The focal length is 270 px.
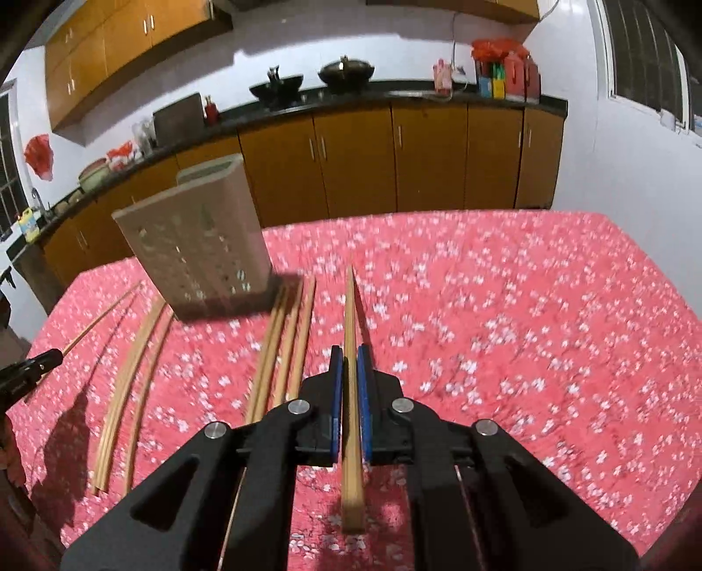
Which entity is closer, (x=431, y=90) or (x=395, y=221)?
(x=395, y=221)

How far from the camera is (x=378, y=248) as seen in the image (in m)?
0.319

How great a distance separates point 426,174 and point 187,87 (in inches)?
67.22

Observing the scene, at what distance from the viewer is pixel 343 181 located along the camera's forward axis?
1310 millimetres

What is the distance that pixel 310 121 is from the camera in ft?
3.575

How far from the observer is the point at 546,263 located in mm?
268

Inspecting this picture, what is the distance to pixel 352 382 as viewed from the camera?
0.108 meters

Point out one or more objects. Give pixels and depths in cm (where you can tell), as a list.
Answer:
- single wooden chopstick (350, 316)
- blossom cloth (527, 330): 20.2 cm
- utensil holder (198, 237): 20.0 cm

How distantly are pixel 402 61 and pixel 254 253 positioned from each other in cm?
183.4

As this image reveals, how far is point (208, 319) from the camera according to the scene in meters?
0.258

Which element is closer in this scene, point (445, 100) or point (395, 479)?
point (395, 479)

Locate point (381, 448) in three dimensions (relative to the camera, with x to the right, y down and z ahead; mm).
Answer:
(9, 46, 66)

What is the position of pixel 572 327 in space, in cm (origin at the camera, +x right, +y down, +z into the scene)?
(21.3, 4.0, 19.2)

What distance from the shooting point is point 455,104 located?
1054 mm

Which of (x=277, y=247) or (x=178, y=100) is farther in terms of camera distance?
(x=178, y=100)

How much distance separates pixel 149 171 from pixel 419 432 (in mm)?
1665

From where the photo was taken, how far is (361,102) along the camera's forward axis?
3.432 ft

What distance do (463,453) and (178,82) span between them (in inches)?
86.90
